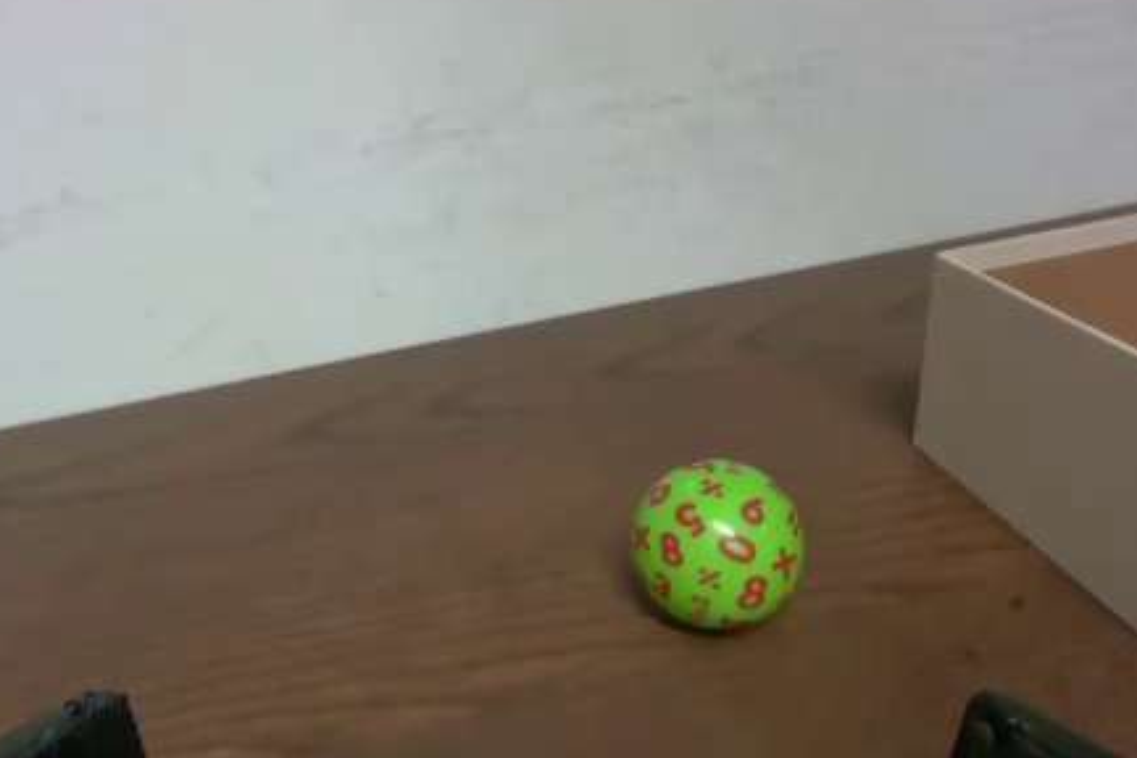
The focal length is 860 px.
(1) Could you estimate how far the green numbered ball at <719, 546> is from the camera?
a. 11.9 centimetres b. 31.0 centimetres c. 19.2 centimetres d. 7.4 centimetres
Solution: b
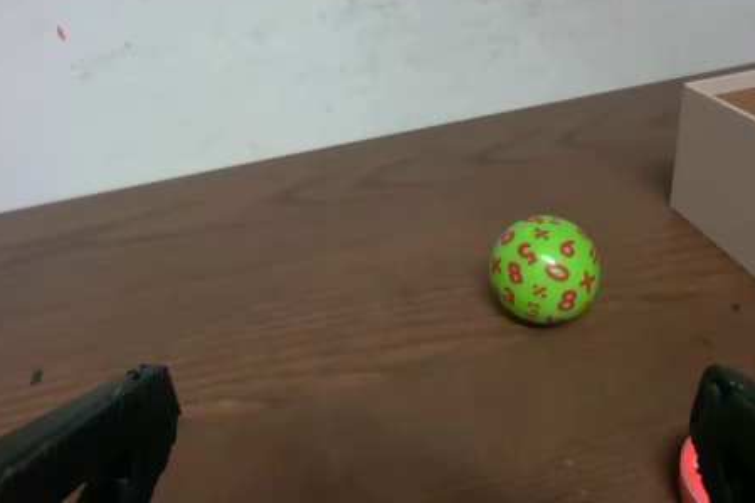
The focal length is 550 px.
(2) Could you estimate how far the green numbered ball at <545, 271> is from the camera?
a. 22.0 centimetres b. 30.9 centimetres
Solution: b
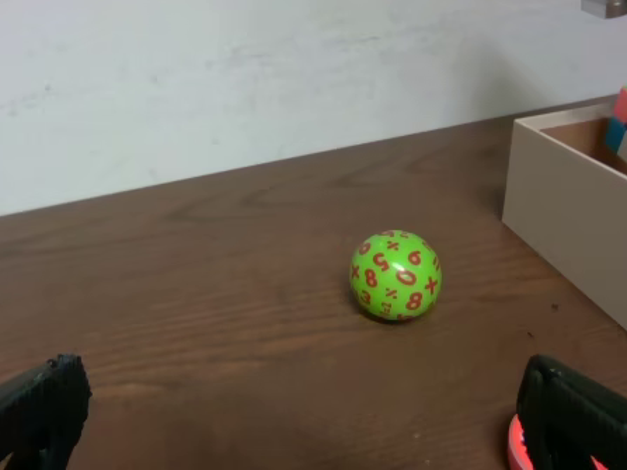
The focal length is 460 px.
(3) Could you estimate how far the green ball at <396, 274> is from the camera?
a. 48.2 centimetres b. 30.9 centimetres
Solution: b
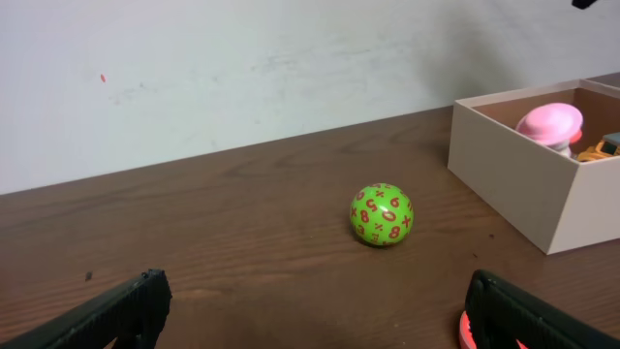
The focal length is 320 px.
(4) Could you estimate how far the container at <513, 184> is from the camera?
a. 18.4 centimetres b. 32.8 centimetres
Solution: b
